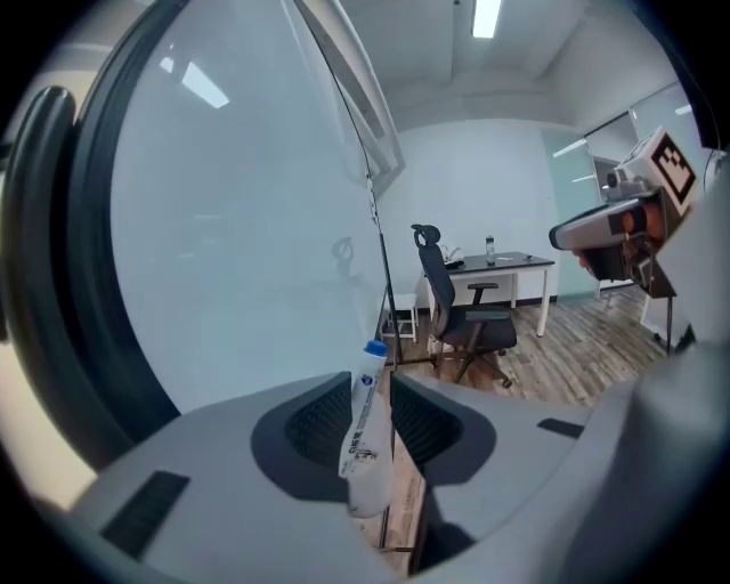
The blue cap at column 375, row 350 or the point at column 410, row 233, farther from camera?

Probably the point at column 410, row 233.

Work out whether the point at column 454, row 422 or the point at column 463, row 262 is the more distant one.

I think the point at column 463, row 262.

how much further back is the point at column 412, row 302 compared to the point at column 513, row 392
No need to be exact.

Around 1.0 meters, I think.

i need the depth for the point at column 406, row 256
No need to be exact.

2.1 meters or so.

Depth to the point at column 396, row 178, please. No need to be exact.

Its depth is about 1.9 meters.

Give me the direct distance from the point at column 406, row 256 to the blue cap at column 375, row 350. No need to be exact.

roughly 2.1 meters

